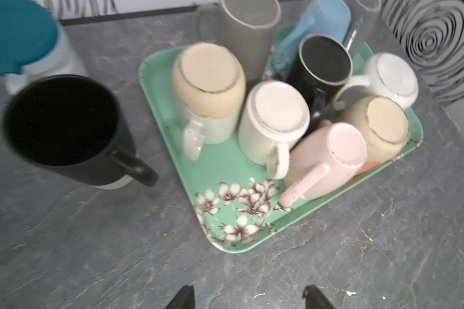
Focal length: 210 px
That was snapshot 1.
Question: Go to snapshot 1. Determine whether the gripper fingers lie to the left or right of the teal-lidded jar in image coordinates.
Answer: right

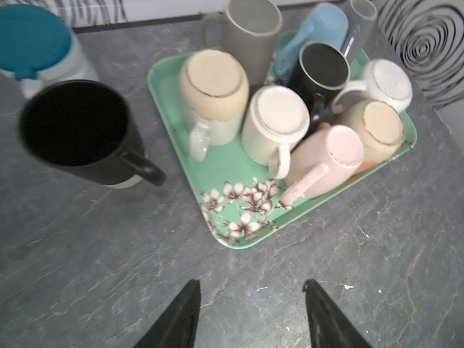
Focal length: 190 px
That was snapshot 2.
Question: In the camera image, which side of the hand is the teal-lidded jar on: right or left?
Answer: left

